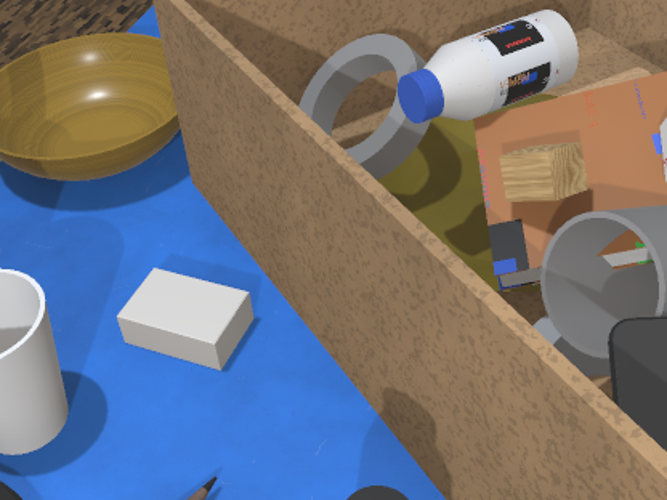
Of the two, the spot at pixel (x=472, y=274) and the spot at pixel (x=287, y=148), the farther is the spot at pixel (x=287, y=148).
From where the picture was taken, the bottle at (x=491, y=69) is about 55.2 cm away.
The distance from the camera to the spot at pixel (x=440, y=260) comes out to 39.4 cm.
The block at (x=544, y=172) appears at a camera distance of 48.7 cm.
